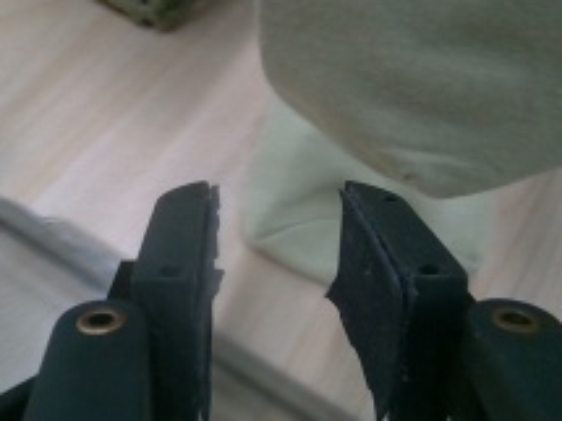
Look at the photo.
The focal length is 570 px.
**Question:** How far does the camera sit from pixel (x=24, y=333), in millimeters? Roughly is fine. Answer in JSON.
**Answer:** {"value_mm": 132}

**Question:** For this image, determine the depth of pixel (x=299, y=254). [millimeters] Roughly is fine. Answer in JSON.
**Answer:** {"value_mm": 161}

**Question:** What's the distance from my viewpoint to pixel (x=116, y=24), in millimeters? Roughly is fine. Answer in JSON.
**Answer:** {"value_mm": 195}

**Question:** What's the camera depth reading for pixel (x=424, y=349), in millimeters? Roughly is fine. Answer in JSON.
**Answer:** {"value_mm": 74}

**Question:** Depth to pixel (x=179, y=338), please. [millimeters] Roughly is fine. Answer in JSON.
**Answer:** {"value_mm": 67}

